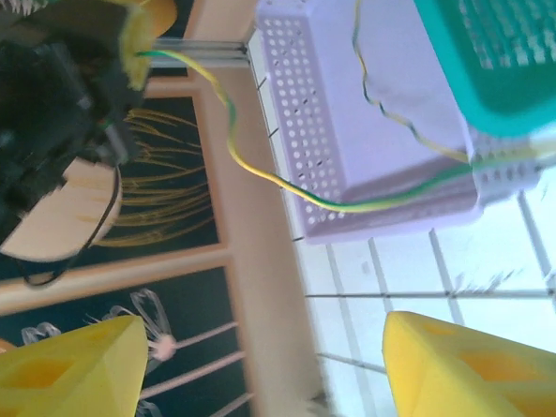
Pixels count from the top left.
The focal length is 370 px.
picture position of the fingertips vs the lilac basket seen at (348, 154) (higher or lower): lower
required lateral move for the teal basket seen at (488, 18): right
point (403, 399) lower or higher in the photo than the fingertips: lower
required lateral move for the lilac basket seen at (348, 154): right
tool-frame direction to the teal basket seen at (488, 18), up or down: up
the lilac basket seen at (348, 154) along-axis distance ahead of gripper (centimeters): 40
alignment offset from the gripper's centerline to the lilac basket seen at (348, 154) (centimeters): right: 12 / down: 10
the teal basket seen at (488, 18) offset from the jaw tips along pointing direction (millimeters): 197
